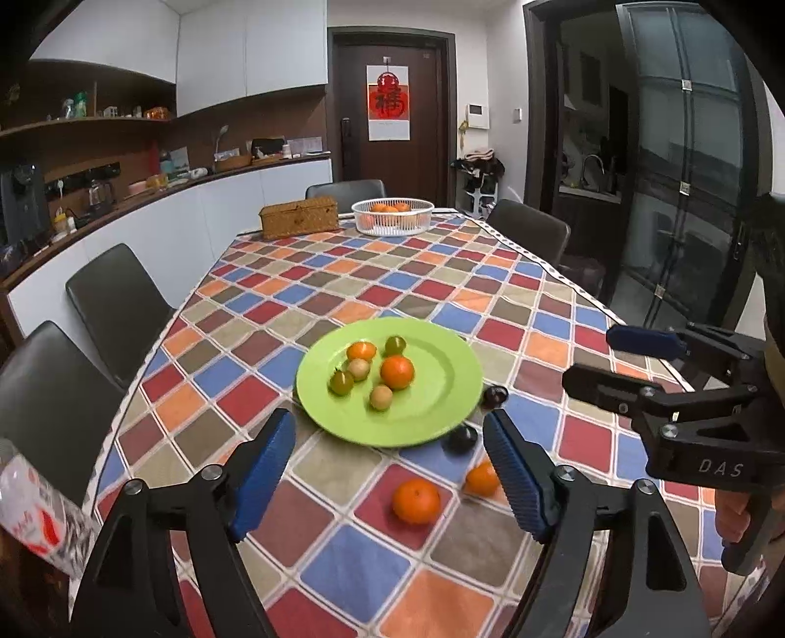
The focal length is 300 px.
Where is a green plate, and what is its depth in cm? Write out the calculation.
Pixel: (442, 395)
Opposite edges: (296, 382), (482, 382)
Size in pixels = 482 - 296 = 186 px
Physical size ≈ 21.1 cm
Depth = focal length × physical size / size in pixels = 300 × 21.1 / 186 = 34.0 cm
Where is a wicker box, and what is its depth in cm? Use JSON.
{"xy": [309, 216], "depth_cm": 86.9}
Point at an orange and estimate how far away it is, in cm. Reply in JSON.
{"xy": [415, 499], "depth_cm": 20.6}
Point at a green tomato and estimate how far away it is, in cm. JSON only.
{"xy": [396, 344], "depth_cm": 37.8}
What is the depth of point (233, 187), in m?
1.563
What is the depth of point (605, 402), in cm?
10.3
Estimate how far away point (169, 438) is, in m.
0.275
